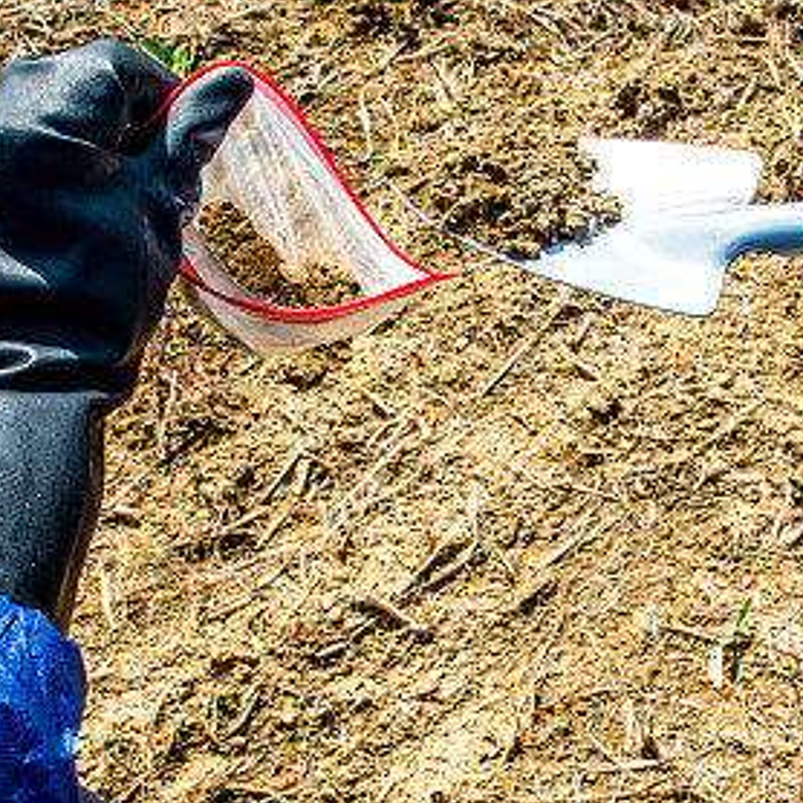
range the black rubber glove near (36, 319) to the spot at pixel (270, 775) (cm):
21.3
less depth (the black rubber glove near (36, 319) vs the spot at pixel (157, 608)):
black rubber glove near (36, 319)
depth of the plastic sample bag (cm):
61.6
camera-nearest of the spot at pixel (688, 570) and the spot at pixel (7, 232):
spot at pixel (7, 232)
3D dist the plastic sample bag near (293, 232) to the spot at pixel (688, 570) (cm):
23.1
dist the spot at pixel (157, 608) to the spot at pixel (7, 232) (cm):
18.7
distance from camera to the spot at pixel (270, 775) (cm):
59.0
